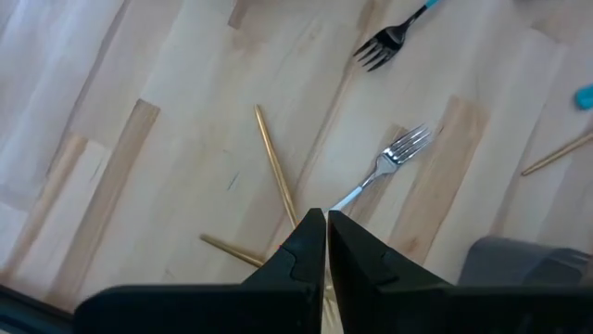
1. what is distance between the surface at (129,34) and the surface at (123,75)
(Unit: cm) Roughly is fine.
4 cm
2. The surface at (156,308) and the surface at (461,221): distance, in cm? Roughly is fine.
30 cm
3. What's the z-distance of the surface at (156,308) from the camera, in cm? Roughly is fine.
3 cm
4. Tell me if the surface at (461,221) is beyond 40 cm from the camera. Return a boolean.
false
